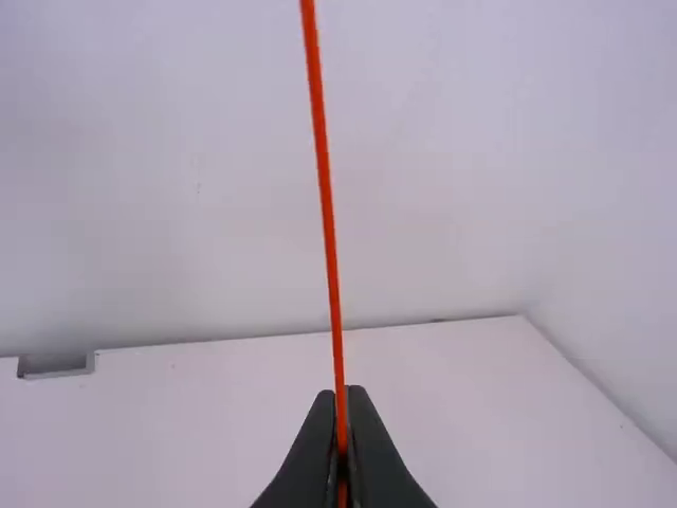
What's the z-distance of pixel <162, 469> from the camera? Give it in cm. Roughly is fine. 37
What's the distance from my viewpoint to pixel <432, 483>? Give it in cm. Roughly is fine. 46
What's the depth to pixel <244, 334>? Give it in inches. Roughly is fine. 22
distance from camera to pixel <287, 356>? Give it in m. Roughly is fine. 0.54
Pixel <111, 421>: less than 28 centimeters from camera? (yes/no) No.
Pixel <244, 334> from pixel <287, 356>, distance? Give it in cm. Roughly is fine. 7
